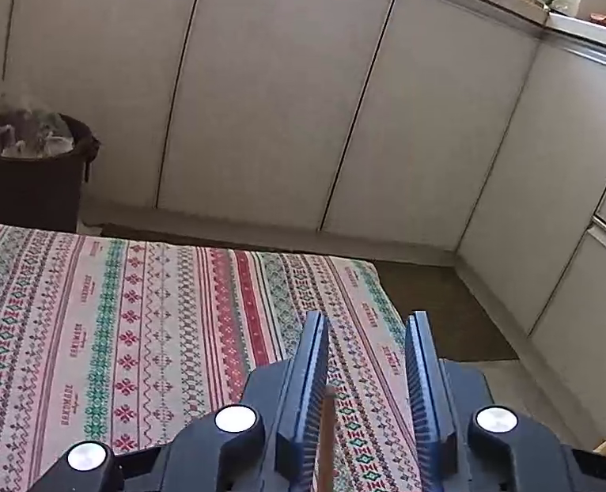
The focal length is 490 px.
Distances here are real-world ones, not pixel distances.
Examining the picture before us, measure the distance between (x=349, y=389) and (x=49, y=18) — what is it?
0.888 meters

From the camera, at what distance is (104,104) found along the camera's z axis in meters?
0.930

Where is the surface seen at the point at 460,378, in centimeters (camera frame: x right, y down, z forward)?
(3.0, 2.7, 9.0)

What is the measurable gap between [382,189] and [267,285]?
2.225ft

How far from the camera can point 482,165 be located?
46.08 inches

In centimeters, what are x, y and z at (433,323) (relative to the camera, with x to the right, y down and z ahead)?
(30.2, 18.5, 110.2)

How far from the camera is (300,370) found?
0.318 feet

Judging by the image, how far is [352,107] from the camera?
1034 millimetres

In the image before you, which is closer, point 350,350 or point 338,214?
point 350,350

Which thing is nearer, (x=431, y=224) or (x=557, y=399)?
(x=557, y=399)

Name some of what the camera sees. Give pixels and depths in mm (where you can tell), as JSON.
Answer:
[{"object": "wooden chopstick", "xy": [325, 474]}, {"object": "striped tablecloth", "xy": [14, 363], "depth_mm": 352}, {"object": "dark bin", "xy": [25, 165], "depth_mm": 710}]

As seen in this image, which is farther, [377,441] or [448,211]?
[448,211]

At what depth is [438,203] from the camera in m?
1.210

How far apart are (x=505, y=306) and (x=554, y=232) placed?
0.227m

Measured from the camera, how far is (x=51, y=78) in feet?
2.879

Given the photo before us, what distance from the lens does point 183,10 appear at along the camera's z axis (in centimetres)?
86.3

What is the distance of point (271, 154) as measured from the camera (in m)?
1.063

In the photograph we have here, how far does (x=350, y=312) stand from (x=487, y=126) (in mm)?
783
